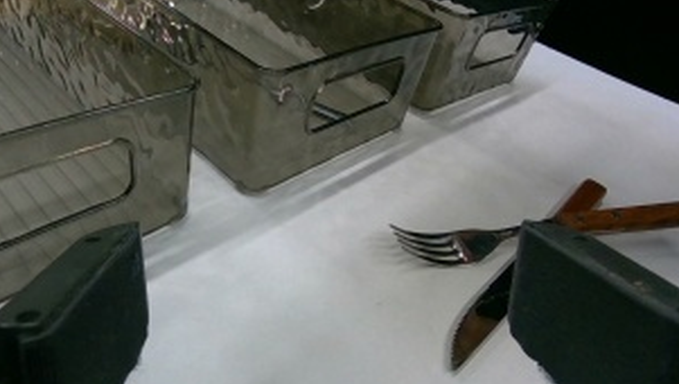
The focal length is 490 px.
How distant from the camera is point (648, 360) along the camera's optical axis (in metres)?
0.07

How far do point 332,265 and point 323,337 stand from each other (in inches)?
1.72

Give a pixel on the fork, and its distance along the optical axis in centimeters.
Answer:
[456, 242], 27.7 centimeters

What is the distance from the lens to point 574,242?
87 millimetres

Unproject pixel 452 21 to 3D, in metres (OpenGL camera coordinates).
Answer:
(0.075, 0.115, -0.344)

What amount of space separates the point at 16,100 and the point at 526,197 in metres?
0.33

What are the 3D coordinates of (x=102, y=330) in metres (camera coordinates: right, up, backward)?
(-0.037, -0.022, -0.073)

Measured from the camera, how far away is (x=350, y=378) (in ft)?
0.65

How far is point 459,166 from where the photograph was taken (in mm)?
344

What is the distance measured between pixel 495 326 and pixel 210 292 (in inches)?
5.33

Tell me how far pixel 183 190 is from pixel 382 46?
13.5cm

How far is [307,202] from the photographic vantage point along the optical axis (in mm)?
277

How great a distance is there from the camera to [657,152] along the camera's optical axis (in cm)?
43.5

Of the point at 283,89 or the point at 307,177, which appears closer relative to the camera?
the point at 283,89

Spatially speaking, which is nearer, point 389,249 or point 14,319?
point 14,319

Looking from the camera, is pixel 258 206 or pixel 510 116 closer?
pixel 258 206

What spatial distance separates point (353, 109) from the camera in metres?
0.37

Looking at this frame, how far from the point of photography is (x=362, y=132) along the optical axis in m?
0.32
